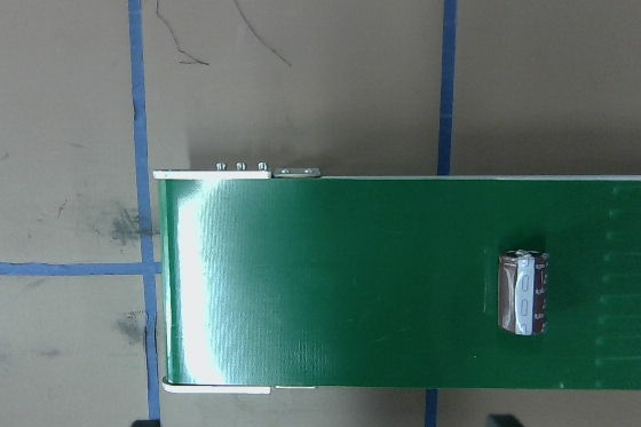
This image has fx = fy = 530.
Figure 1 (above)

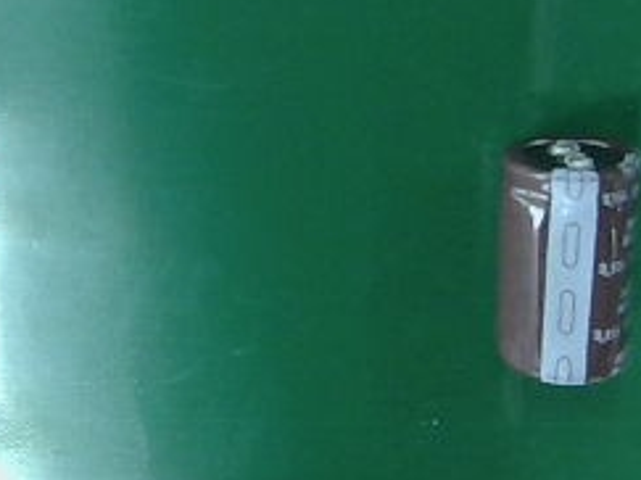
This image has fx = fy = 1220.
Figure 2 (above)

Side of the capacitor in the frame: right.
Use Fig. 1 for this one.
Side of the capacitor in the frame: right.
